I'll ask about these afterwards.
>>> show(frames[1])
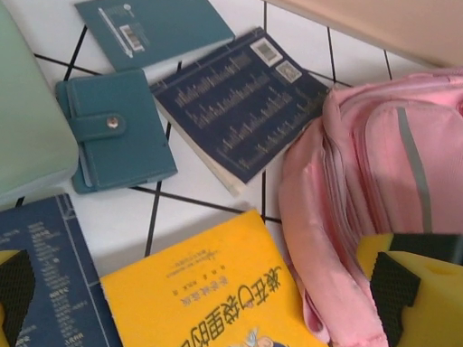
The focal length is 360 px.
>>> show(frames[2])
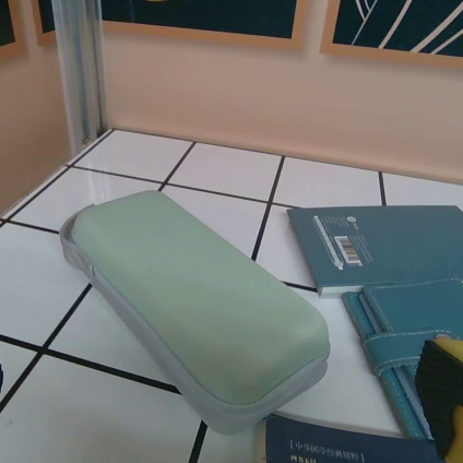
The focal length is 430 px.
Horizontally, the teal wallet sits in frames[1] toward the left.
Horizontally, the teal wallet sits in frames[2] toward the right.
